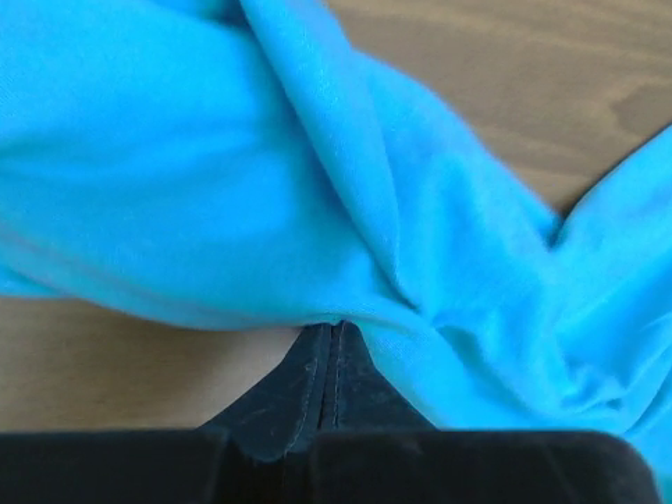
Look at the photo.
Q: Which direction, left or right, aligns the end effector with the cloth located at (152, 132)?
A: left
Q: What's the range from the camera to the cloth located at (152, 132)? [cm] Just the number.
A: 14.7
